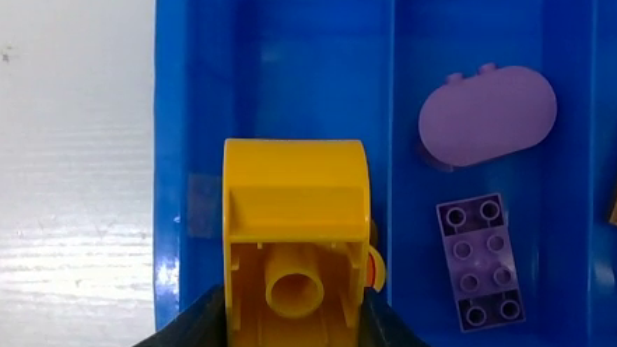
Should a rope on the blue tray near [174, 108] be pulled leftwards to centre it in the frame? no
If a caption for this image read 'the small purple brick near [483, 265] is on the left, the yellow brick near [291, 227] is on the right', would the caption contain an error? yes
If a crop mistakenly cut the part of the blue tray near [174, 108] out of the photo, which half was kept, left or right? right
Compared with the spot now at the image centre, does the small purple brick near [483, 265] slip out of the picture earlier or later when the camera turns left? earlier
